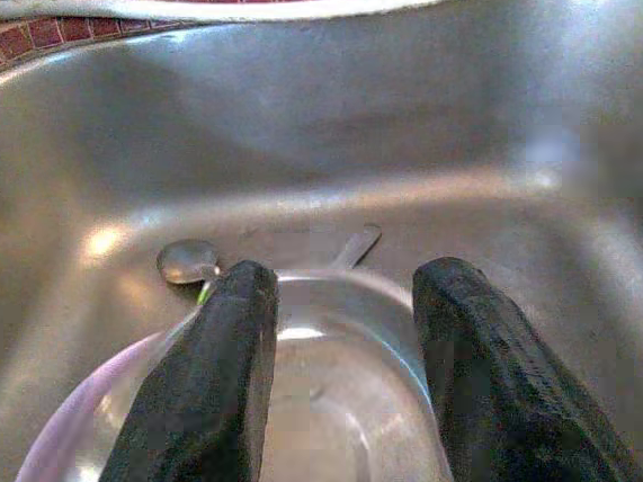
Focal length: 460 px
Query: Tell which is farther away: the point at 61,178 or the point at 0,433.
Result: point at 61,178
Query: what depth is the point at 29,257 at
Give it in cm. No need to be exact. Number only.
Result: 29
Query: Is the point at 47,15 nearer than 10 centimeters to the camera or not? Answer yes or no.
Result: no
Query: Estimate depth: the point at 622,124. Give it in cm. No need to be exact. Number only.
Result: 26
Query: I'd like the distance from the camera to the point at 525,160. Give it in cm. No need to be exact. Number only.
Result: 30
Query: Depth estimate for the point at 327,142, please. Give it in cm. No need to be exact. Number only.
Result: 31
